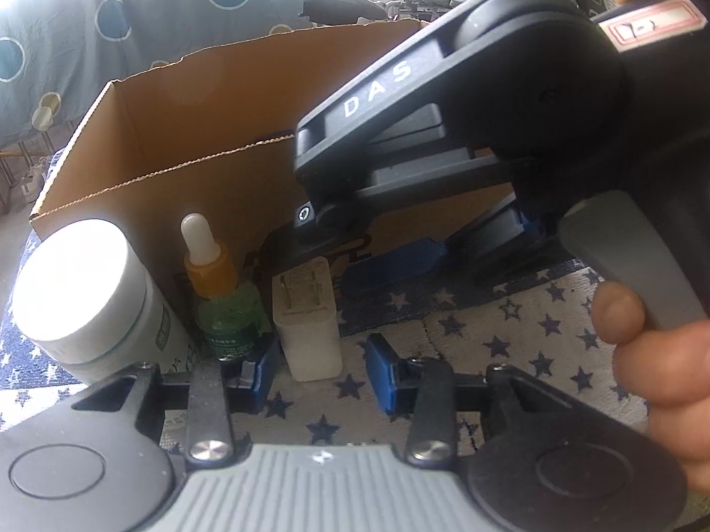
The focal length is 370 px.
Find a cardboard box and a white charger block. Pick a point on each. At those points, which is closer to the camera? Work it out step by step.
Cardboard box: at (218, 123), depth ≈ 33.6 cm
White charger block: at (309, 319), depth ≈ 15.9 cm
Depths: 15.9 < 33.6
Answer: white charger block
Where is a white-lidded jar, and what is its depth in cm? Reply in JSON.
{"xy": [82, 283], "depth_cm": 10.3}
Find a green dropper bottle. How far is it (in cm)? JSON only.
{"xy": [225, 303], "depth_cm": 15.5}
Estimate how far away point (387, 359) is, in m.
0.106
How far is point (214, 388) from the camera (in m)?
0.086
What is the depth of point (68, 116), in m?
1.410
